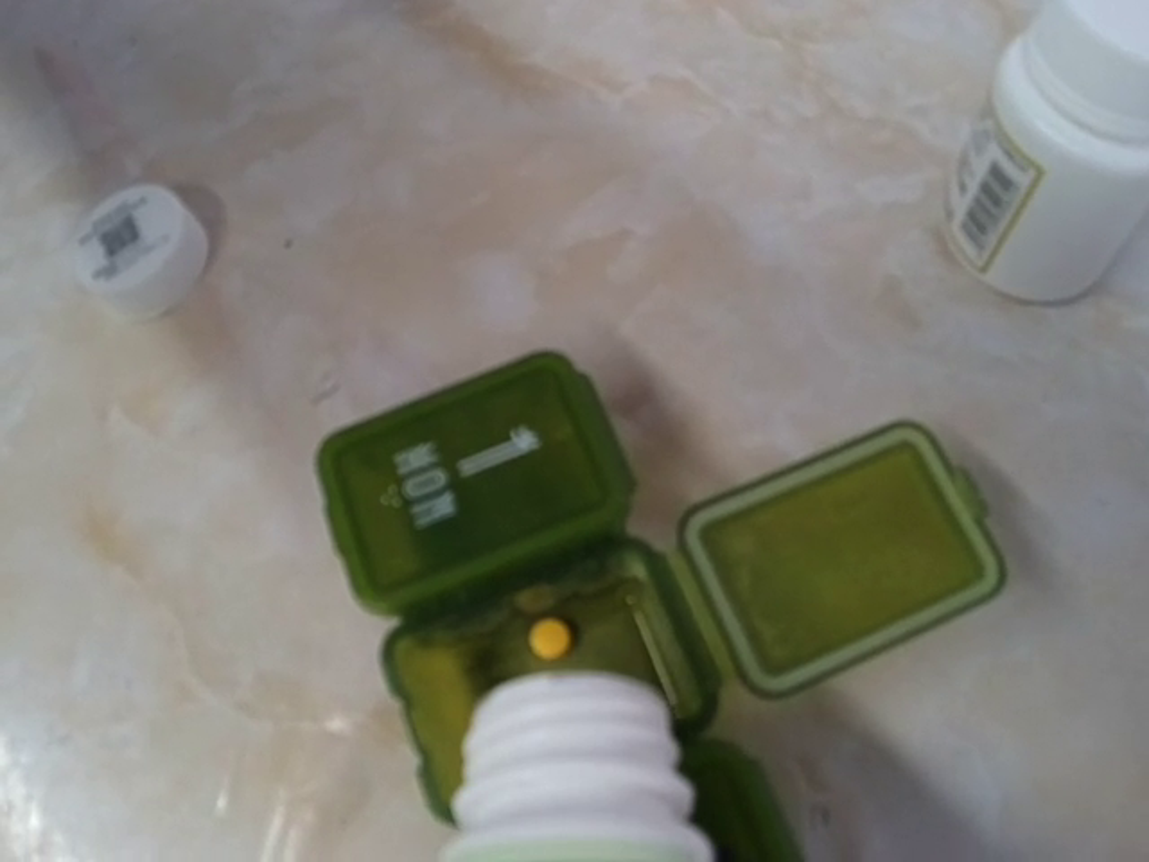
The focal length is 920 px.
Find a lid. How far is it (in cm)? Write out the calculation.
Pixel: (828, 561)
Endpoints: (804, 463), (882, 648)
Size in pixels = √((882 − 804)² + (648 − 463)²) = 201 px
True size ≈ 2.8 cm
Distance from the camera = focal length × true size / size in pixels = 920 × 2.8 / 201 = 12.8 cm
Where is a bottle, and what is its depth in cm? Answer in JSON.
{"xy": [1047, 198], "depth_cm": 13.5}
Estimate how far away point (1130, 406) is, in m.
0.150
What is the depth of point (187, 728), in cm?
13.8
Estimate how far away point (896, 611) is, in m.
0.117
